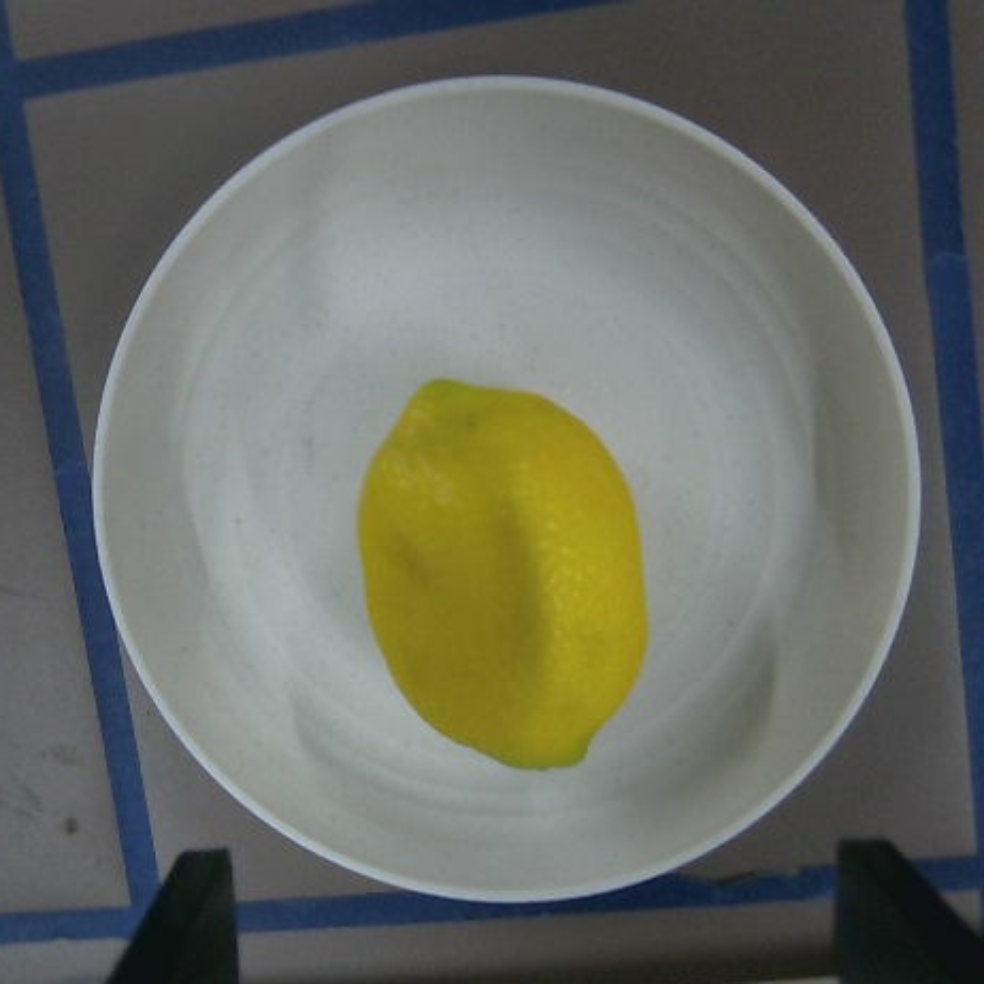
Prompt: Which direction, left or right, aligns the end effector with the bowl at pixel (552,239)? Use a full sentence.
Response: Relative to my fingers, the bowl at pixel (552,239) is on my right.

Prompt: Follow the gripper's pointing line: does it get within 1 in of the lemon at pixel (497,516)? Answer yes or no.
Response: no

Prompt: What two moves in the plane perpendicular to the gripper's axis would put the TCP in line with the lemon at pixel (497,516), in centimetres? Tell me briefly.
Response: Move 0.3 cm to the left and 5.1 cm up.

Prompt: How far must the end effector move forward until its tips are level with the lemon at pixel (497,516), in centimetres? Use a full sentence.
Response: Along where the gripper points, the separation between its tips and the lemon at pixel (497,516) is 4.9 cm.

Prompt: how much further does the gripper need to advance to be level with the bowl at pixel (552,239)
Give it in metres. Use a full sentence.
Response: The gripper's remaining advance to be level with the bowl at pixel (552,239) is 0.102 m.

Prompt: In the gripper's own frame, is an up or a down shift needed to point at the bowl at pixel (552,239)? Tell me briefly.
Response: Move the gripper up.

